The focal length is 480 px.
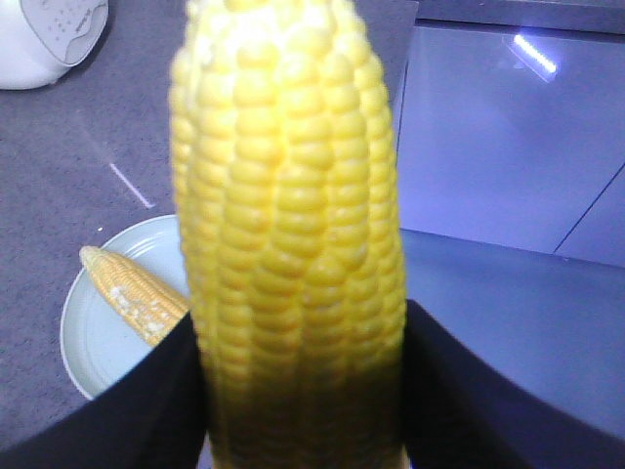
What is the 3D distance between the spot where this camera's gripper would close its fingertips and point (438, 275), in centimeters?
125.9

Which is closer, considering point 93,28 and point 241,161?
point 241,161

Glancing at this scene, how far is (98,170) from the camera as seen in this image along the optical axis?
57.7 centimetres

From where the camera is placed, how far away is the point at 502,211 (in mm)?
1083

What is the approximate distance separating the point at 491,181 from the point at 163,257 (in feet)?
2.426

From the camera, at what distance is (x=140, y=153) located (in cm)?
58.3

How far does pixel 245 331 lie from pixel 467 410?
0.039 m

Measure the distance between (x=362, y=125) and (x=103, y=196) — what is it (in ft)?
1.744

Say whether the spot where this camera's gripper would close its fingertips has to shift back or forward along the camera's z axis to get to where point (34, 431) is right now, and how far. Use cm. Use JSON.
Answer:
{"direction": "forward", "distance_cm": 31.5}

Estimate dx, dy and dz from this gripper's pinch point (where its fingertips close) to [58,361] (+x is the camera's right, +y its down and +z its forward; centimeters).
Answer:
(-23.5, 10.5, 34.4)

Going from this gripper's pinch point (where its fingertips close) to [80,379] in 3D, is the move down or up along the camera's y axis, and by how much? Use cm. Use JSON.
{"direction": "down", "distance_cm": 11.1}

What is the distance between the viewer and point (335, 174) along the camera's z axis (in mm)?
82

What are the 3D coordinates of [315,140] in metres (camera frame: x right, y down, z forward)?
(0.002, -0.013, 0.080)

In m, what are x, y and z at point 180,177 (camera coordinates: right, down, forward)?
(-0.024, -0.008, 0.093)

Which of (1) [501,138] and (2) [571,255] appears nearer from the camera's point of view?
(1) [501,138]

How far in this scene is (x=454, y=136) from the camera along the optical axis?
90.4cm

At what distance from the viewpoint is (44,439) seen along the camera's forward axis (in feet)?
0.214

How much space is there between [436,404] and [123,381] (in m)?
0.055

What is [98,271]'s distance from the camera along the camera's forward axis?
1.481 feet

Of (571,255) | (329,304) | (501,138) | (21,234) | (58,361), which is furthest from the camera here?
(571,255)

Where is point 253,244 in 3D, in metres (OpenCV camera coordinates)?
(-0.009, 0.004, 0.083)

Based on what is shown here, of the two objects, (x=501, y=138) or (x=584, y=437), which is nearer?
(x=584, y=437)

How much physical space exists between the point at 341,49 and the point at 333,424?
72 mm

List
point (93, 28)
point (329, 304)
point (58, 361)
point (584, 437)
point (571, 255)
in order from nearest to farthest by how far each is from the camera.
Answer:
point (584, 437)
point (329, 304)
point (58, 361)
point (93, 28)
point (571, 255)

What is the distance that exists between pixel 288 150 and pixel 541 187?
1.014 metres

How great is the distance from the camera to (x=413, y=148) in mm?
965

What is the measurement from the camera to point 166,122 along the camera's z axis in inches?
23.68
